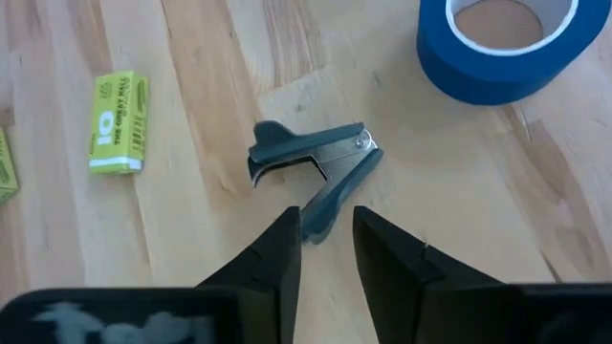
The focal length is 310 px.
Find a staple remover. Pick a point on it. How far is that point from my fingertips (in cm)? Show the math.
Where the fingertips would meet: at (334, 223), depth ≈ 10.9 cm
Staple remover: at (316, 163), depth ≈ 13.8 cm
Ahead = object depth − fingertip depth = 13.8 − 10.9 = 2.9 cm
Right of the fingertips ≈ -0.5 cm
Down from the fingertips ≈ -2.1 cm
Straight-line distance = √(ahead² + right² + down²) = √(2.9² + (-0.5)² + (-2.1)²) = 3.6 cm
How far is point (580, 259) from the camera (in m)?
0.11
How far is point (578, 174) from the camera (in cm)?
11.7
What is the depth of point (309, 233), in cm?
13.2
